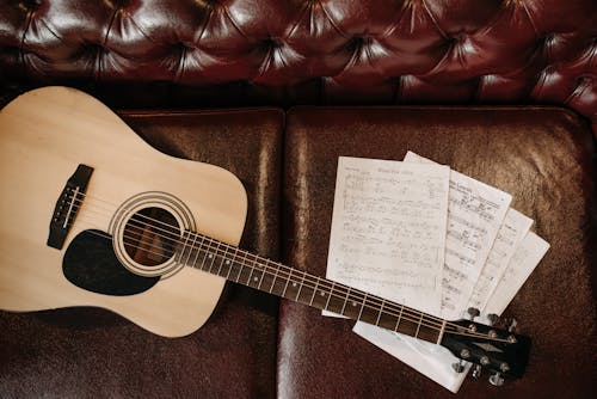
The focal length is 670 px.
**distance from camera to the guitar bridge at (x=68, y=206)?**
About 1.135 m.

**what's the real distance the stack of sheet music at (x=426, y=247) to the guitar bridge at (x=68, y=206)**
Roughly 0.629 m.

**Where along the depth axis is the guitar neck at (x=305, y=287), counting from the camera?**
The camera is 1.117 m from the guitar neck at (x=305, y=287).

